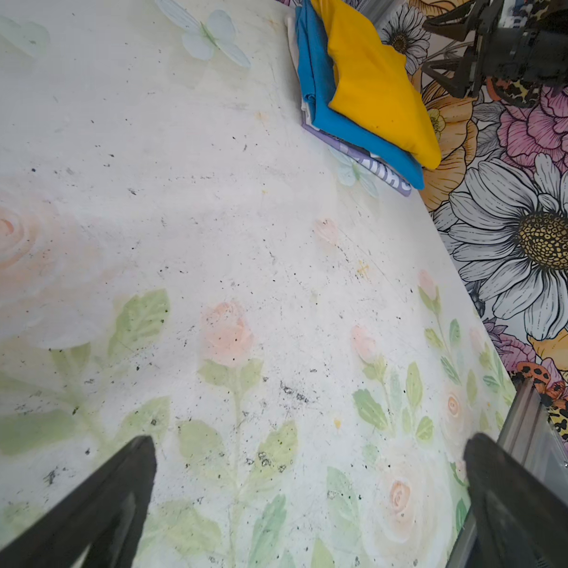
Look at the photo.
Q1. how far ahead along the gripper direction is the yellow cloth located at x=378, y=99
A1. 393 mm

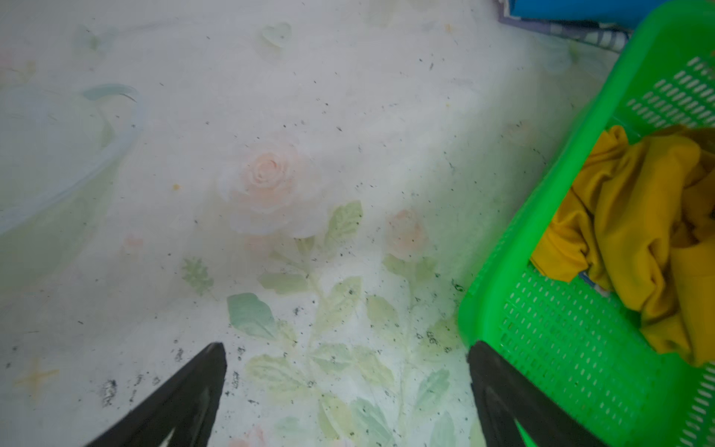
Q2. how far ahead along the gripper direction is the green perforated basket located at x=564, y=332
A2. 104 mm

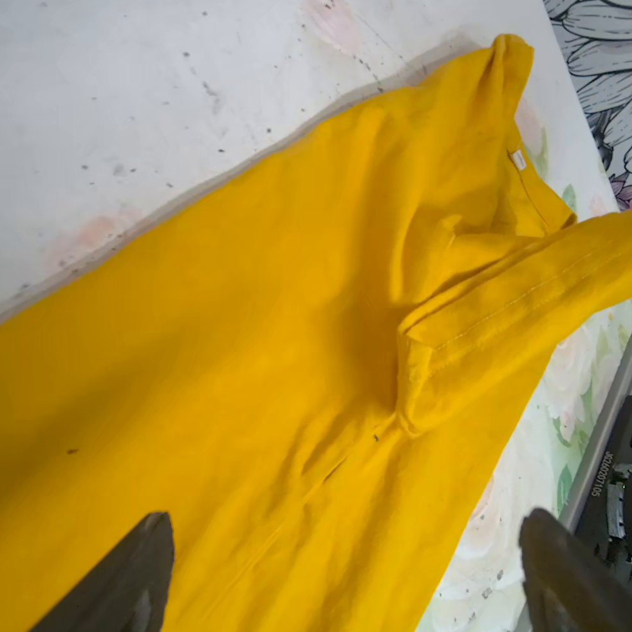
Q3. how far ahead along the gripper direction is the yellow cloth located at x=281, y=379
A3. 89 mm

